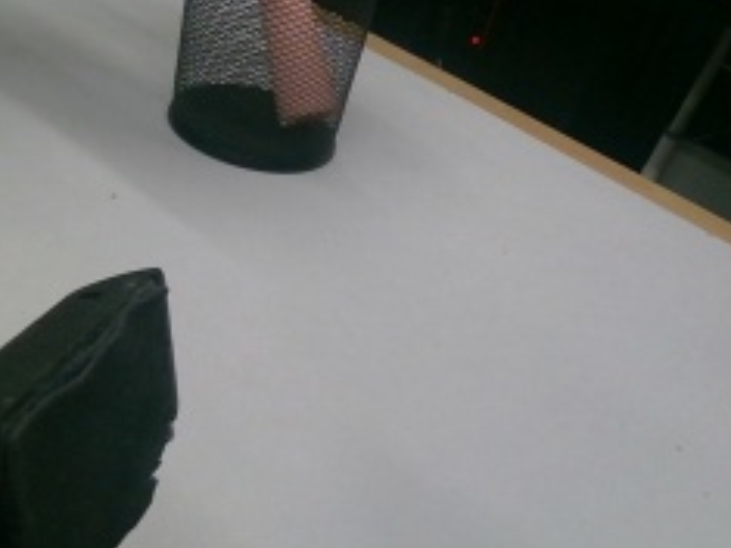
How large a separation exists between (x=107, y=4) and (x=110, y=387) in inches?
16.37

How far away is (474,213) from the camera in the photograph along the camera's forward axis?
0.339 meters

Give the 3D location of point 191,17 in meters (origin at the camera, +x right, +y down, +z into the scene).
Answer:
(-0.074, -0.111, 0.292)

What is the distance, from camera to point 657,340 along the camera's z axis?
11.40 inches

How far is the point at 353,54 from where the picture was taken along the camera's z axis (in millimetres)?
302

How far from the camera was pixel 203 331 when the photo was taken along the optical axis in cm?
22.0

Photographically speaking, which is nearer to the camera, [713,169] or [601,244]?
[601,244]

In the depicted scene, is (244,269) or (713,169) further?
(713,169)

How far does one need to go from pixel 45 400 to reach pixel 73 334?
0.012 m

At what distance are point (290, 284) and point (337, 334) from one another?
29 mm

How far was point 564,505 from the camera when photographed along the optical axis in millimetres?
201

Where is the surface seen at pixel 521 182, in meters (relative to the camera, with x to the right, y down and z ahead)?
(0.091, -0.053, 0.387)

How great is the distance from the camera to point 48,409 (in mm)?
63

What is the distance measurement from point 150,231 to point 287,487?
0.117 meters

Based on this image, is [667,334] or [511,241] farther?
[511,241]

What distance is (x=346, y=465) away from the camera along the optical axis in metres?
0.193

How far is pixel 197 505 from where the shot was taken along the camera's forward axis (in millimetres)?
171

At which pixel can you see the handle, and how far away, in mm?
[284,29], 276 mm
